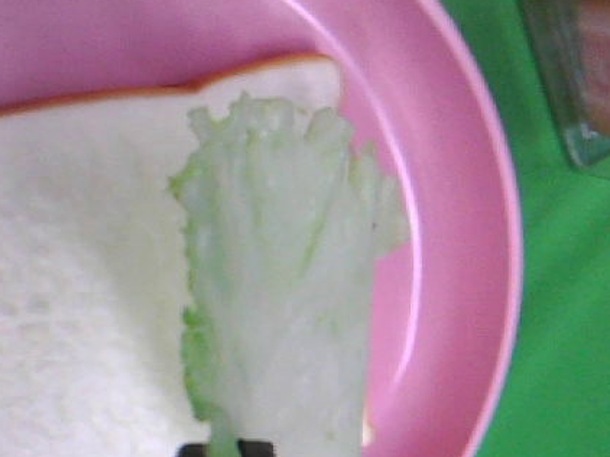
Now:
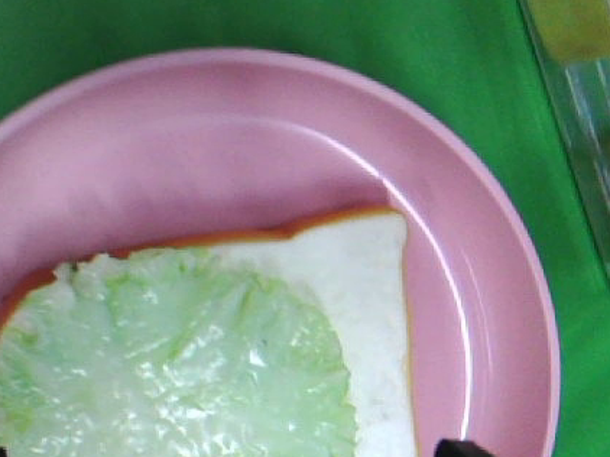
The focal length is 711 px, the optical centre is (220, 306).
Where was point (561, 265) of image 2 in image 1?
[515, 132]
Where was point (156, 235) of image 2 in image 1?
[30, 95]
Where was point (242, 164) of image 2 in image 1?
out of view
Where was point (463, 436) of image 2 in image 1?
[410, 331]
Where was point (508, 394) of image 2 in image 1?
[459, 278]
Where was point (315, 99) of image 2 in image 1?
out of view
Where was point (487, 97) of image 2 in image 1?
out of view
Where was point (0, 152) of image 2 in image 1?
out of view
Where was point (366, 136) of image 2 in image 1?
out of view
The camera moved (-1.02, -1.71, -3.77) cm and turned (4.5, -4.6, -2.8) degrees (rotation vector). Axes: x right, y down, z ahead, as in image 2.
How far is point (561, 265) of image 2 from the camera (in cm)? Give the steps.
Same point in image 1: (515, 132)
Lens distortion: small
Without the rotation = (515, 132) rotated by (-4.5, 4.6, 2.8) degrees = (586, 201)
Shift in y = 201 - 265 = -64 px
Pixels from centre = 201 - 306 = -105 px
Depth = (focal length * move down - pixels from centre * move ahead) / shift = (711 * (-1.71) - (-105) * (-3.77)) / (-64) = (-1215.81 - 395.85) / (-64) = -1611.66 / (-64) = 25.2 cm
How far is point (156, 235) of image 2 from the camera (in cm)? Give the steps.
Same point in image 1: (30, 95)
Lens distortion: small
Without the rotation = (30, 95) rotated by (-4.5, 4.6, 2.8) degrees = (102, 150)
Shift in y = 150 - 235 = -85 px
Pixels from centre = 150 - 306 = -156 px
Depth = (focal length * move down - pixels from centre * move ahead) / shift = (711 * (-1.71) - (-156) * (-3.77)) / (-85) = (-1215.81 - 588.12) / (-85) = -1803.93 / (-85) = 21.2 cm
